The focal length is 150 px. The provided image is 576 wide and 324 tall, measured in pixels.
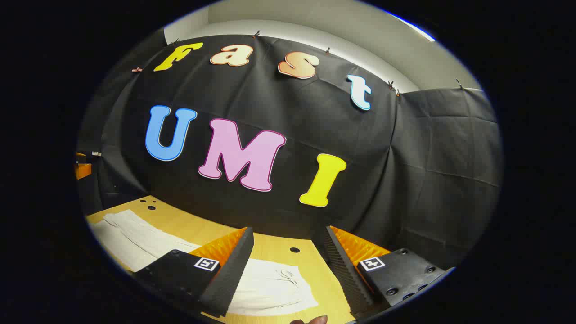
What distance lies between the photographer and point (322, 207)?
0.74 meters

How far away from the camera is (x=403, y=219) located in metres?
0.57

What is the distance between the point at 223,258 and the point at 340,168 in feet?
2.36

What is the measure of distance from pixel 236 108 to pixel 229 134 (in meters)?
0.15

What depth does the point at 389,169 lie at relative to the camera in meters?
0.73

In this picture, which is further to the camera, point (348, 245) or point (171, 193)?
point (171, 193)

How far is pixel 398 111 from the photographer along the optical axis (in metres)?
0.76

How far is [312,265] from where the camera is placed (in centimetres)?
50.9

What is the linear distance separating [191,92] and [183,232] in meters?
0.80

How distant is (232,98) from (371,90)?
0.85 meters

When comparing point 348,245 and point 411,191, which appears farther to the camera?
point 411,191

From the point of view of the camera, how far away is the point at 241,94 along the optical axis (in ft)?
1.98

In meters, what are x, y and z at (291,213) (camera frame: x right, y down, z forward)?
(0.016, 0.290, 0.724)

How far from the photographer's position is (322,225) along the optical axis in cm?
76.4

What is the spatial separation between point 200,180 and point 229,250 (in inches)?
26.06

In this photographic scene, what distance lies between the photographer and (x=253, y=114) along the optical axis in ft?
2.06

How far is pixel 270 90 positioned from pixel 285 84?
0.09 meters

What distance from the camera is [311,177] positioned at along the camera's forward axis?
2.312 feet

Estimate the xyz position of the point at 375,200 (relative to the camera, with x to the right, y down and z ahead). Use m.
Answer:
(0.516, 0.234, 0.719)

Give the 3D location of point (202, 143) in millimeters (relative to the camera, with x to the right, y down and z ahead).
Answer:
(-420, -123, 601)

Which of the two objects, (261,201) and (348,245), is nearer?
(348,245)
